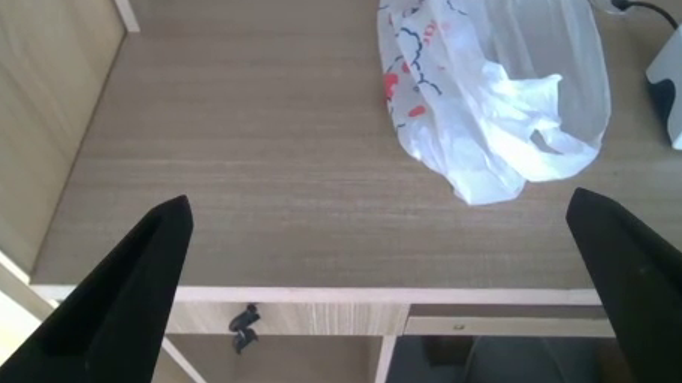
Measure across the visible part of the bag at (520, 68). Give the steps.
Actual span ≈ 21.1 cm
Edge pixels: (384, 85), (602, 58)
Apparent span = sqrt((602 - 384)^2 + (85 - 58)^2) = 220 px
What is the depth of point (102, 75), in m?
0.501
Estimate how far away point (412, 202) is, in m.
0.432
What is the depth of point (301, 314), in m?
0.461
